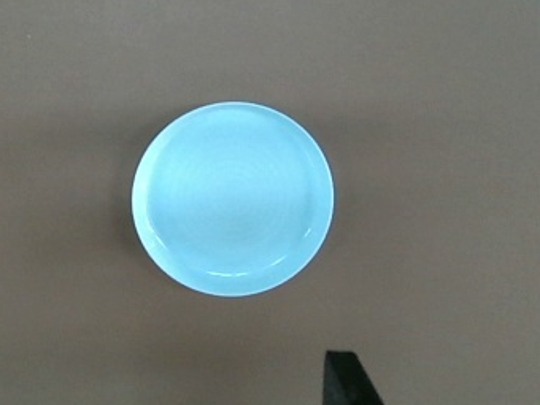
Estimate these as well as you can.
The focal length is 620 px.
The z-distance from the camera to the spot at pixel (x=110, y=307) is 598 millimeters.
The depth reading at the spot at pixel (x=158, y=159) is 555 millimeters.
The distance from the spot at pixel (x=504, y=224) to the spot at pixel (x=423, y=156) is 108 millimeters.
